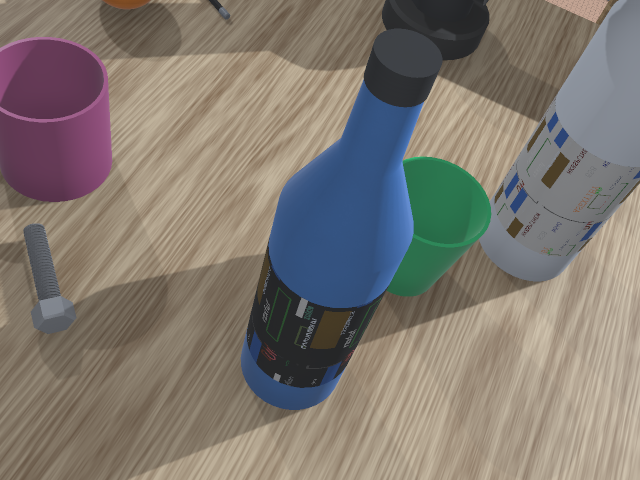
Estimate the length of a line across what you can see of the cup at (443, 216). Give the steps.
Real size ≈ 9.4 cm
Edge pixels: (435, 281), (450, 162)
Size in pixels = √((450 − 435)² + (281 − 162)²) = 120 px
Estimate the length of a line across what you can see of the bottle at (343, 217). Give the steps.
Real size ≈ 7.4 cm
Edge pixels: (283, 187), (406, 250)
Size in pixels = √((406 − 283)² + (250 − 187)²) = 138 px
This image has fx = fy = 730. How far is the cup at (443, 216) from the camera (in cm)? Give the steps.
Depth = focal length × real size / size in pixels = 730 × 9.4 / 120 = 57.2 cm
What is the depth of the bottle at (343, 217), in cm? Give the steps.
Depth = focal length × real size / size in pixels = 730 × 7.4 / 138 = 39.1 cm
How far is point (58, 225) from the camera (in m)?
0.57
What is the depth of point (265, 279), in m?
0.43
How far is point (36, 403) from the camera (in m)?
0.49
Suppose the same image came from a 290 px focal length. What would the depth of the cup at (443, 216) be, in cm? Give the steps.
Depth = focal length × real size / size in pixels = 290 × 9.4 / 120 = 22.7 cm
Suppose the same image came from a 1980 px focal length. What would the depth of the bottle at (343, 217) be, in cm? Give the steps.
Depth = focal length × real size / size in pixels = 1980 × 7.4 / 138 = 106.2 cm
